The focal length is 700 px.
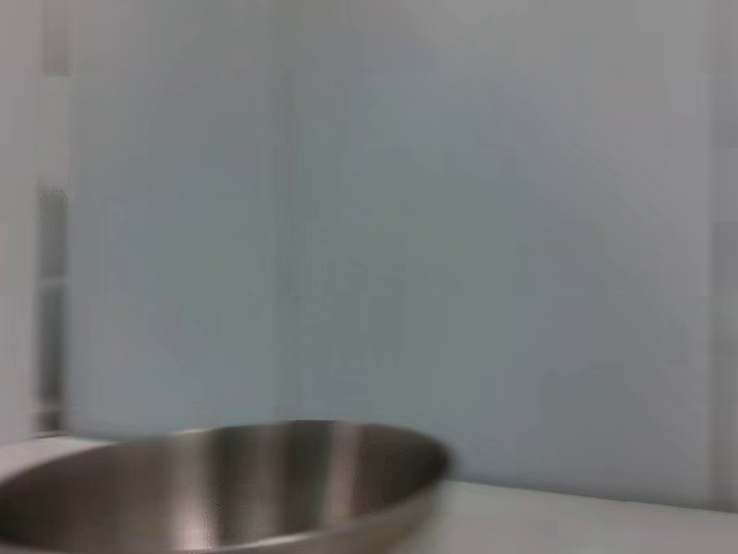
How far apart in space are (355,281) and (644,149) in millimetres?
280

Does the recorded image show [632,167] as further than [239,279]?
No

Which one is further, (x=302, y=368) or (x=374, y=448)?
(x=302, y=368)

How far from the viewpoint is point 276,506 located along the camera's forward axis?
1.348 feet

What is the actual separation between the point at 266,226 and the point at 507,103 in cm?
28.2

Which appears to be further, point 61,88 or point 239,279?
point 61,88

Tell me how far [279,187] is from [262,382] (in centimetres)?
20.5

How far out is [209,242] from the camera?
77.1 cm

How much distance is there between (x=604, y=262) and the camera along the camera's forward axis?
542 mm

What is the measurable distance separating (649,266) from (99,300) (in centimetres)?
65.4

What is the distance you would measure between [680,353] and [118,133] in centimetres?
67.1

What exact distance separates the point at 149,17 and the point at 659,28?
0.56 metres

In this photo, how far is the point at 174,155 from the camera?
0.80 meters

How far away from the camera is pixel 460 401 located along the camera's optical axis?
61.4 cm

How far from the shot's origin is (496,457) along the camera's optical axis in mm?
599

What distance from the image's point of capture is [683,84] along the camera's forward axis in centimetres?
50.4

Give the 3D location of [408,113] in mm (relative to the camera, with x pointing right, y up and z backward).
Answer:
(29, 148, -628)

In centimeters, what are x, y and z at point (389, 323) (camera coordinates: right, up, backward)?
(1.2, -4.2, -64.9)

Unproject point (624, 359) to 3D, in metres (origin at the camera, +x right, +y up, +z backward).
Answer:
(0.190, -0.062, -0.539)

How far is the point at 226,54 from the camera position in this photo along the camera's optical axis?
0.74m

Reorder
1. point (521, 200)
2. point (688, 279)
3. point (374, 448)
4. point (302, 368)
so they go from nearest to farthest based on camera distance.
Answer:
point (374, 448) → point (688, 279) → point (521, 200) → point (302, 368)

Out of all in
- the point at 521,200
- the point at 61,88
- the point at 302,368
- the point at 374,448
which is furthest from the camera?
the point at 61,88

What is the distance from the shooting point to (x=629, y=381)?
1.763ft
